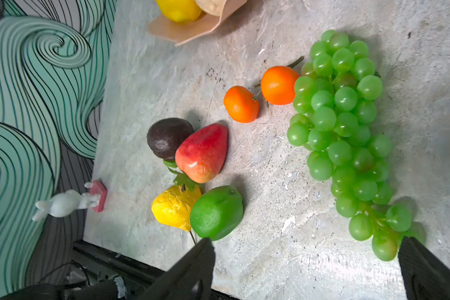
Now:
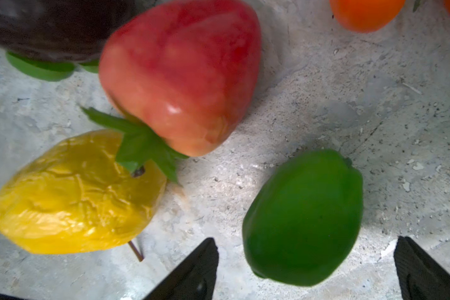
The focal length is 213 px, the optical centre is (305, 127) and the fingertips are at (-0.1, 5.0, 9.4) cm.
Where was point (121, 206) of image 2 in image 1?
[179, 203]
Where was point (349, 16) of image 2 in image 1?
[238, 120]
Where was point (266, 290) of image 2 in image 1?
[237, 259]
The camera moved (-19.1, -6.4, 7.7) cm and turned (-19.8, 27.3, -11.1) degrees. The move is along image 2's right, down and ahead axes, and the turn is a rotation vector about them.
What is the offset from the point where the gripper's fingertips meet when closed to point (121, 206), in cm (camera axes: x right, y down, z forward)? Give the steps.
Same point in image 1: (179, 203)
Lens distortion: small
Without the rotation = (179, 203) rotated by (19.8, -27.3, 11.1) degrees = (-31, 94)
Shift in x = -31 − 121 = -152 px
Pixels from centre = -31 − 305 = -336 px
Depth = (focal length × move right − pixels from centre × move ahead) / shift = (213 × (-19.1) − (-336) × 7.7) / (-152) = (-4068.3 − (-2587.2)) / (-152) = -1481.1 / (-152) = 9.7 cm
Right of the camera ≈ -8.5 cm
Down from the camera ≈ 3.4 cm
From the fingertips = (right, down, depth) − fingertips = (-8.5, 3.4, 9.7) − (-0.1, 5.0, 9.4) = (-8.4, -1.6, 0.3) cm
Would the fingertips close on that exact spot? no
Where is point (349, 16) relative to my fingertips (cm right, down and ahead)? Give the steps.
Same point in image 1: (238, 120)
Lens distortion: small
Without the rotation = (238, 120) rotated by (19.8, -27.3, 11.1) degrees = (90, -10)
Shift in x = 90 − 349 = -259 px
Pixels from centre = 90 − 305 = -215 px
Depth = (focal length × move right − pixels from centre × move ahead) / shift = (213 × (-19.1) − (-215) × 7.7) / (-259) = (-4068.3 − (-1655.5)) / (-259) = -2412.8 / (-259) = 9.3 cm
Right of the camera ≈ 1.9 cm
Down from the camera ≈ -4.6 cm
From the fingertips = (right, down, depth) − fingertips = (1.9, -4.6, 9.3) − (-0.1, 5.0, 9.4) = (2.0, -9.6, -0.1) cm
Would the fingertips close on that exact spot? no
